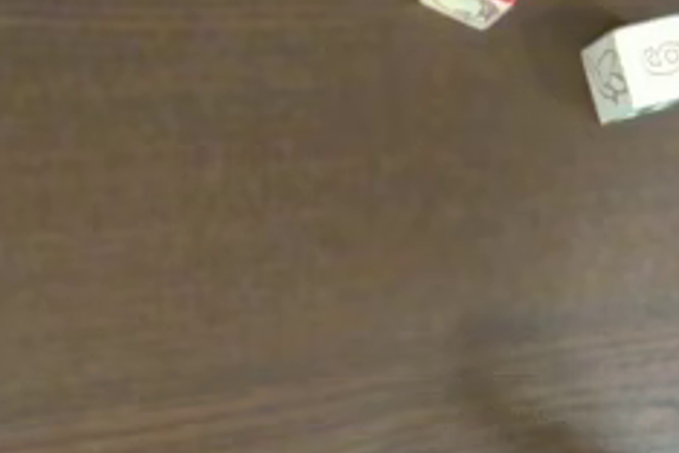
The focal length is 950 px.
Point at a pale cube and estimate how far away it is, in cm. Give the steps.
Pixel: (636, 62)
Edge pixels: (630, 28), (653, 112)
Span in the image = √((653 - 630)² + (112 - 28)²) = 87 px
Actual span ≈ 3.2 cm
Distance from the camera = focal length · actual span / span in the image = 950 · 3.2 / 87 = 34.9 cm
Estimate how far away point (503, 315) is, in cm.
36.7
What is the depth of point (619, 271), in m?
0.38
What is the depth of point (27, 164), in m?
0.34
